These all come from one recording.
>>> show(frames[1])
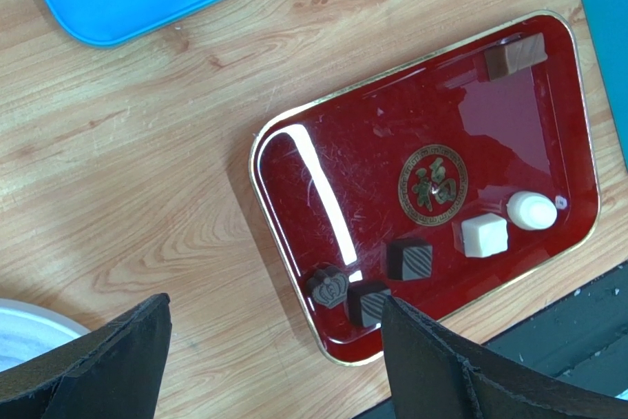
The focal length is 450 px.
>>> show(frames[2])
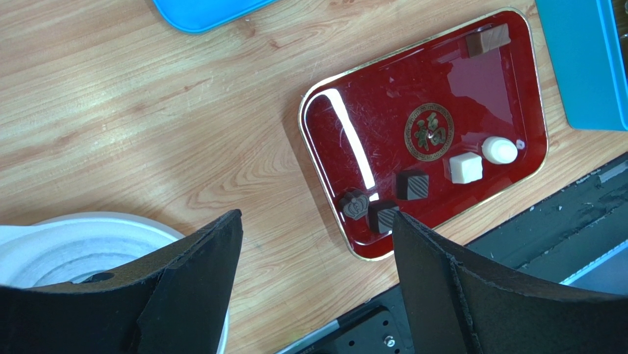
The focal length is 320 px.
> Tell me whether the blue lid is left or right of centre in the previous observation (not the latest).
Left.
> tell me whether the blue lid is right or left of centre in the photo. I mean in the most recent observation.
Left.
